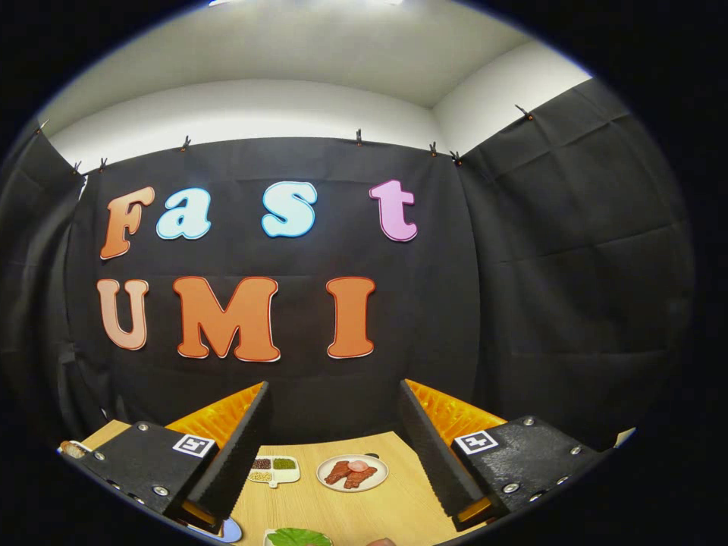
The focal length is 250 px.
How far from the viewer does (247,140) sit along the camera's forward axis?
2.788 ft

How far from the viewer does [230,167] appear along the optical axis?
0.801 metres

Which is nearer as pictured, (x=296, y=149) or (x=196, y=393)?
(x=196, y=393)

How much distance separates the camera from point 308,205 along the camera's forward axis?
825 millimetres

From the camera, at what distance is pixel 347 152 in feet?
3.016

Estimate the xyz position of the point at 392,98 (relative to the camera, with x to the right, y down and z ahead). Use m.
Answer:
(0.267, -1.528, 1.447)

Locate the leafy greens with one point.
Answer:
(298, 538)

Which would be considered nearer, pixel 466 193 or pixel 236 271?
pixel 236 271

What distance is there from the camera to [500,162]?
2.650 ft

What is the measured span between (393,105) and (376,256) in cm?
148.1

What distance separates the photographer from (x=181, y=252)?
677 millimetres

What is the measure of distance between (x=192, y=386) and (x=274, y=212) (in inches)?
29.36

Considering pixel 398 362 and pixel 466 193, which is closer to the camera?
pixel 398 362

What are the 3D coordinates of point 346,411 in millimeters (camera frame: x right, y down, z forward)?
(-49, 542, 728)

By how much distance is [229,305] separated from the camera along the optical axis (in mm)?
683

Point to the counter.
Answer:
[375,508]

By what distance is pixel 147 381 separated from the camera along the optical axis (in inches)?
21.58

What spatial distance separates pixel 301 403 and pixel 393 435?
0.366 metres

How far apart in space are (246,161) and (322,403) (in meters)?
1.076
